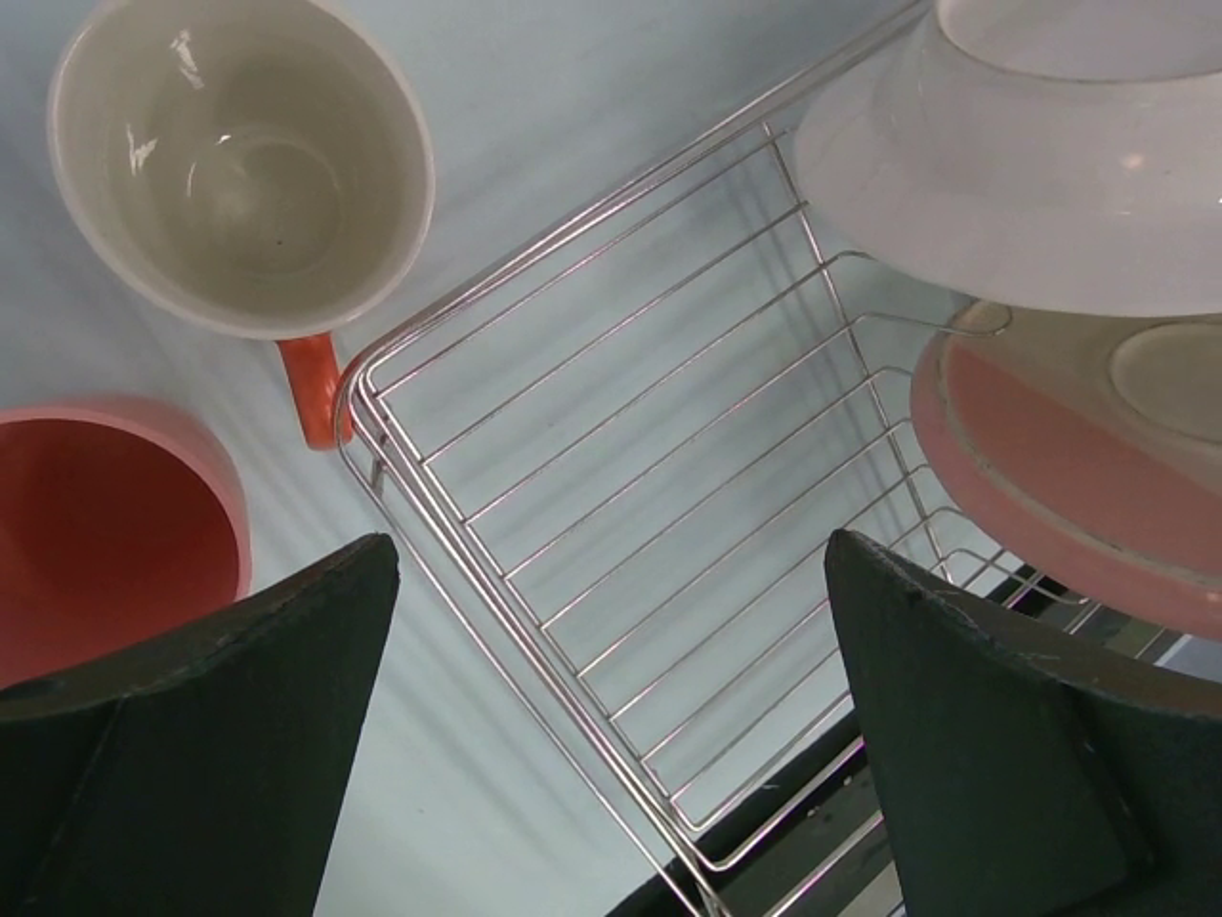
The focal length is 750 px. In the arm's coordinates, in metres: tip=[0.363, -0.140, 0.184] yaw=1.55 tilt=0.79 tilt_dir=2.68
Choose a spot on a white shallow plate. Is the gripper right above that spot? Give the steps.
White shallow plate: pixel (1024, 153)
Going straight down, the gripper lands at: (447, 438)
Gap right in the image ~ 0.152 m
Gap up in the image ~ 0.095 m
Image right, in the arm's axes = (cos(yaw), sin(yaw)) = (cos(1.55), sin(1.55)) = (0.021, 1.000)
Image up, in the arm's axes = (-sin(yaw), cos(yaw)) = (-1.000, 0.021)
Move = gap right * image right + gap up * image up = 0.152 * (0.021, 1.000) + 0.095 * (-1.000, 0.021) = (-0.092, 0.154) m
Target = tip + move = (0.363, -0.140) + (-0.092, 0.154) = (0.271, 0.014) m
Distance to move = sqrt((-0.092)**2 + 0.154**2) = 0.179 m
Lined up (within 0.02 m)? 0.179 >= 0.02, so no
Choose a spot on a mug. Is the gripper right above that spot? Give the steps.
Mug: pixel (243, 148)
Going straight down, the gripper lands at: (447, 438)
Gap right in the image ~ -0.067 m
Gap up in the image ~ 0.108 m
Image right, in the arm's axes = (cos(yaw), sin(yaw)) = (cos(1.55), sin(1.55)) = (0.021, 1.000)
Image up, in the arm's axes = (-sin(yaw), cos(yaw)) = (-1.000, 0.021)
Move = gap right * image right + gap up * image up = -0.067 * (0.021, 1.000) + 0.108 * (-1.000, 0.021) = (-0.109, -0.065) m
Target = tip + move = (0.363, -0.140) + (-0.109, -0.065) = (0.254, -0.205) m
Distance to move = sqrt((-0.109)**2 + (-0.065)**2) = 0.127 m
Lined up (within 0.02 m)? 0.127 >= 0.02, so no
